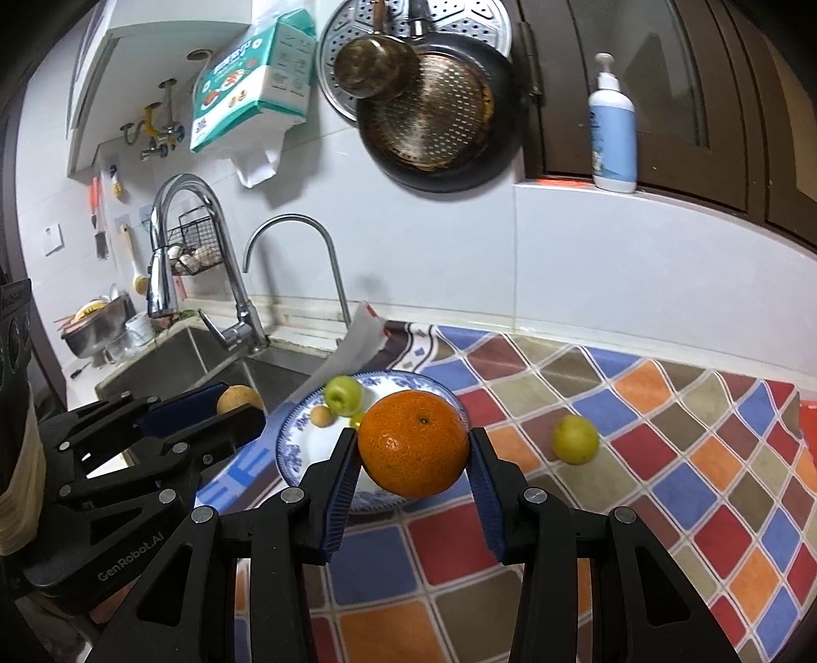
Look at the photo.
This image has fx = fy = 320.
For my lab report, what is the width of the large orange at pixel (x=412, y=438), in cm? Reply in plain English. To fit around the large orange at pixel (x=412, y=438), the fingers should spread 3.9 centimeters.
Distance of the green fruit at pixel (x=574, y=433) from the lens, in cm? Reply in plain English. The green fruit at pixel (x=574, y=433) has a depth from the camera of 26.6 centimeters.
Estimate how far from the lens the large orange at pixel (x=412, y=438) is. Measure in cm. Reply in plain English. The large orange at pixel (x=412, y=438) sits 10.4 centimeters from the camera.
